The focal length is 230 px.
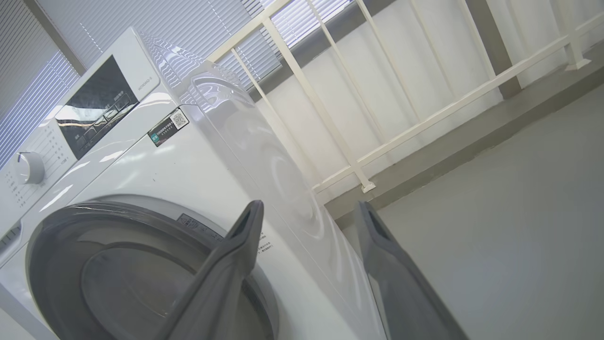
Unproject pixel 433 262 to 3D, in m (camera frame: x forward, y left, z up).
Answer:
(0.684, -0.395, -0.277)

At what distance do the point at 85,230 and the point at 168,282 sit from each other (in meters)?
0.16

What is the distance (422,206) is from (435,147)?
0.36 meters

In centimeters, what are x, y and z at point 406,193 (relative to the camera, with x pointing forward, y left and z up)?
(107.2, -48.9, -11.6)

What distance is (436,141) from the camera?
45.93 inches

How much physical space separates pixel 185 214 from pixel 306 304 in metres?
0.23

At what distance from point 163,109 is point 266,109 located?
2.650 feet

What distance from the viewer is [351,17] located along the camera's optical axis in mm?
963

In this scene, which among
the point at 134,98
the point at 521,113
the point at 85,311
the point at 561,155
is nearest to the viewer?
the point at 134,98

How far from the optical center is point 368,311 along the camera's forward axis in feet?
1.41

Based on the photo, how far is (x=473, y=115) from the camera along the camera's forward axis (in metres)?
1.12

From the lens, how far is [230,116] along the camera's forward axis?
0.42 m

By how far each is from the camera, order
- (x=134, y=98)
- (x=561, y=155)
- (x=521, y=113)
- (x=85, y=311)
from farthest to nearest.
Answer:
(x=521, y=113) → (x=561, y=155) → (x=85, y=311) → (x=134, y=98)

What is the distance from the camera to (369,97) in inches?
42.25

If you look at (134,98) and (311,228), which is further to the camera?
(311,228)

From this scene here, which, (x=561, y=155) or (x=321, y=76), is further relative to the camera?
(x=321, y=76)

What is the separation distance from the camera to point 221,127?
0.36 meters

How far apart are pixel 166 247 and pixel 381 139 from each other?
1.02 meters

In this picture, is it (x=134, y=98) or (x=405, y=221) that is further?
(x=405, y=221)

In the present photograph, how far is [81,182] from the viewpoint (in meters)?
0.35

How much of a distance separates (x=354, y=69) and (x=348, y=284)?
910 millimetres

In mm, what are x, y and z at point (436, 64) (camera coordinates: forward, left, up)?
(997, -589, 447)

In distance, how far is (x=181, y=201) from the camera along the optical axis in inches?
12.99
